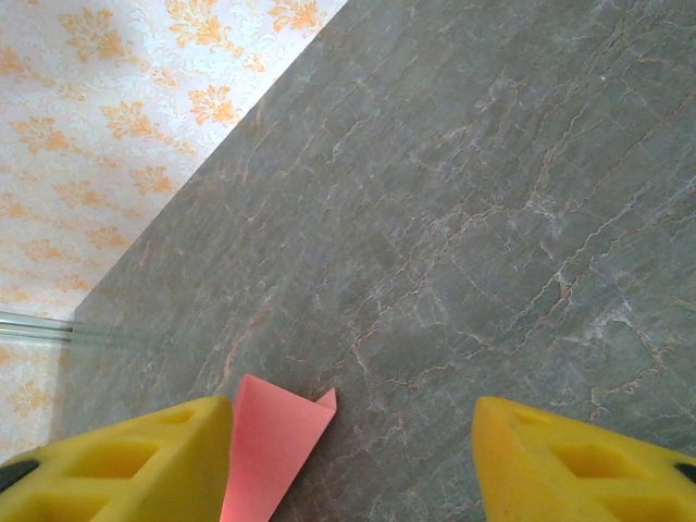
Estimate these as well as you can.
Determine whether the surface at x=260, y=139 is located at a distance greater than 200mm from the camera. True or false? true
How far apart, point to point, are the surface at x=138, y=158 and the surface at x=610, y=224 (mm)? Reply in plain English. About 506mm apart.
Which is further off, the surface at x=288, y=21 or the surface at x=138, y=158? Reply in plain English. The surface at x=138, y=158, it's more distant.
